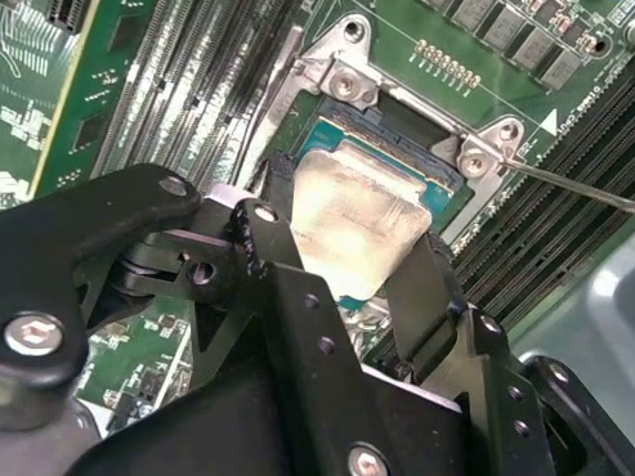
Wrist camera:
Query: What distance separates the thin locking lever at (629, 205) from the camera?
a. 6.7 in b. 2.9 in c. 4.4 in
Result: c
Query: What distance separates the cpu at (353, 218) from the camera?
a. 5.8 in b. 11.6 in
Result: a
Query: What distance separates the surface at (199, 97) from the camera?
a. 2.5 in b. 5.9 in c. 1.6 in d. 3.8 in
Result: b
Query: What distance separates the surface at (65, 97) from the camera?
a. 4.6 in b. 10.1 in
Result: a
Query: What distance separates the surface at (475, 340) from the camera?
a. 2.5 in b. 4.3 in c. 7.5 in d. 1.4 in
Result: b
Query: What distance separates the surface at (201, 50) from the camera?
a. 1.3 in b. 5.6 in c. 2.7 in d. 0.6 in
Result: b
